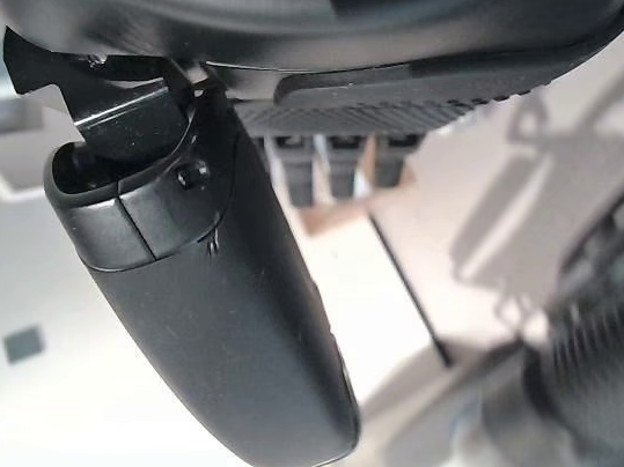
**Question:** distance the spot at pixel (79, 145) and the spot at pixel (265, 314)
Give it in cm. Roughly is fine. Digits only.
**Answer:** 4

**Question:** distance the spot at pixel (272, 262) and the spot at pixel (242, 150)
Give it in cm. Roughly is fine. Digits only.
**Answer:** 2

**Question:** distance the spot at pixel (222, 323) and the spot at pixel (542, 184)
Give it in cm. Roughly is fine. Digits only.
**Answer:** 93

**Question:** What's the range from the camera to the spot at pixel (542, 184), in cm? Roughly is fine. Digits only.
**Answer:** 81

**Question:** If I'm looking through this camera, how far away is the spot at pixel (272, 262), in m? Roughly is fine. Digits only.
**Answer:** 0.06

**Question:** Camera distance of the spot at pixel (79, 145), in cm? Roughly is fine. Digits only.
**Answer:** 6

